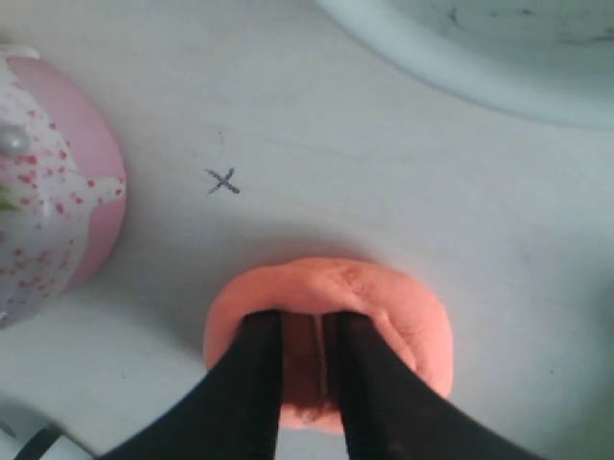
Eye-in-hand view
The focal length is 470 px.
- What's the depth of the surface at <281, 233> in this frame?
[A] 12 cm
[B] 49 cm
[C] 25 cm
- A
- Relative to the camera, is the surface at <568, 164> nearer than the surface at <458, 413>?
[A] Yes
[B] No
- B
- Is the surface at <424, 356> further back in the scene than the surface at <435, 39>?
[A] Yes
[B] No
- A
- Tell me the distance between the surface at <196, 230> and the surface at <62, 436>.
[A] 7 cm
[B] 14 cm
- A
